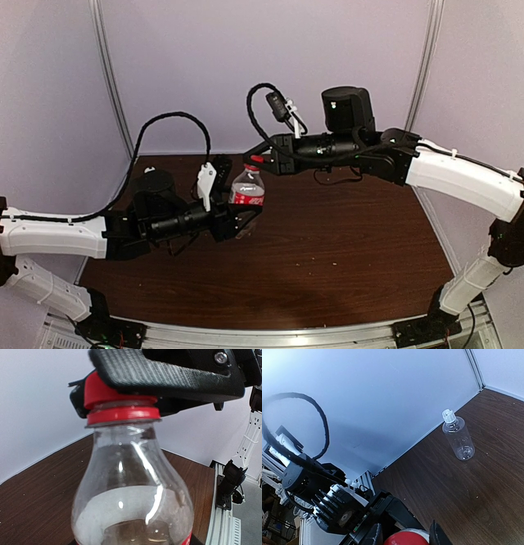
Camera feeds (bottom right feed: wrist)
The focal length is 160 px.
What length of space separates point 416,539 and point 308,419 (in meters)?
0.614

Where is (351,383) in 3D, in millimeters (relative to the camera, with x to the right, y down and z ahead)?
(-155, -234, 557)

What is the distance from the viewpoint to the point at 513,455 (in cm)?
39.6

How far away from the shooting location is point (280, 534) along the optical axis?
6.539ft

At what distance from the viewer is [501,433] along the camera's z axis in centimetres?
46.8

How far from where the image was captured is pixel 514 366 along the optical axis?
43.8 centimetres

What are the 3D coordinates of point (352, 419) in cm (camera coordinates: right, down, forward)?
(-16.2, -10.9, 62.4)

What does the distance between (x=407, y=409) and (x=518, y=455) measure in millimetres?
466

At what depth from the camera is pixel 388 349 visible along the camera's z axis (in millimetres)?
535

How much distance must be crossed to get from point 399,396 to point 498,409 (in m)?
0.406

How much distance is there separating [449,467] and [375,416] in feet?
1.136

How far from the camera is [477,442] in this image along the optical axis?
513mm

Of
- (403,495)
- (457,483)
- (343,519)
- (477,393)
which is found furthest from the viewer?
(477,393)

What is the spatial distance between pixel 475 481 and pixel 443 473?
0.391 feet

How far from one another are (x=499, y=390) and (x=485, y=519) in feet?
1.890

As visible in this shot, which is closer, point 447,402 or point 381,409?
point 381,409

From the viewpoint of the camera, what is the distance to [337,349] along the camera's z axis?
48.2 cm

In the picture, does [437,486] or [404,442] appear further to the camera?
[404,442]

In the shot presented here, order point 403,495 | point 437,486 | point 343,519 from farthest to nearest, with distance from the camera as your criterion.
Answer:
point 403,495
point 437,486
point 343,519

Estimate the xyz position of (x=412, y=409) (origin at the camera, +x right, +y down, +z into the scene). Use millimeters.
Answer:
(80, -162, 682)

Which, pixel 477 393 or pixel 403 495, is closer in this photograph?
pixel 403 495

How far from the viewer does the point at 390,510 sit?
0.557 ft

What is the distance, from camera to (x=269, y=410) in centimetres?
49.2
